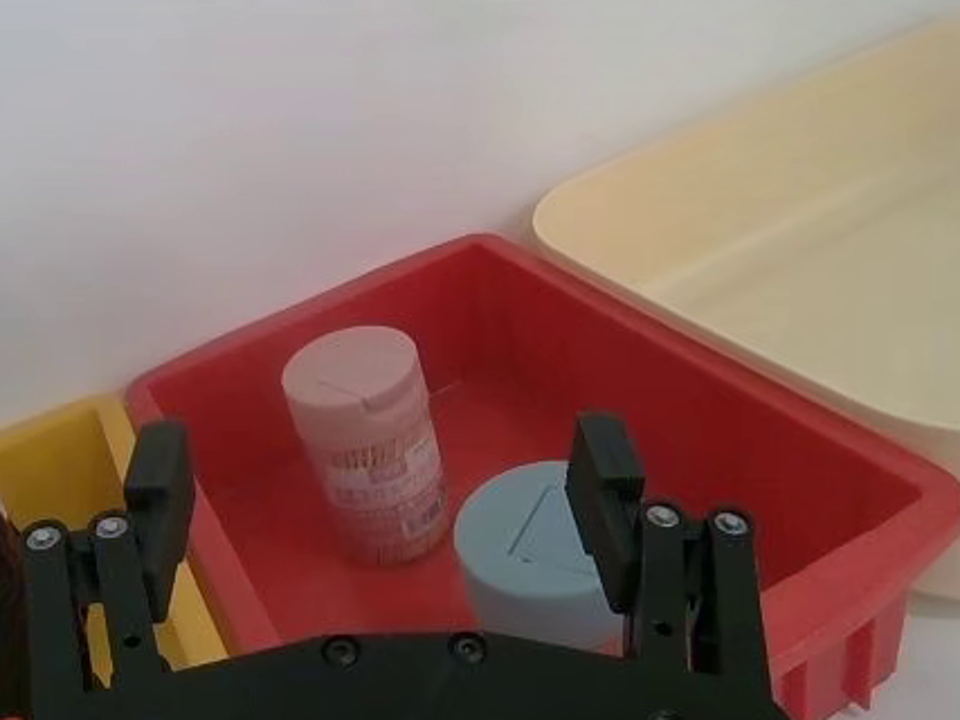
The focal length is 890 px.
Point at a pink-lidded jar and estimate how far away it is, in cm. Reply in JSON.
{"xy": [354, 388], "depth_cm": 30.8}
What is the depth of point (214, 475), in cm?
38.7
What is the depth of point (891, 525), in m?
0.23
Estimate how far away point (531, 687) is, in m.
0.11
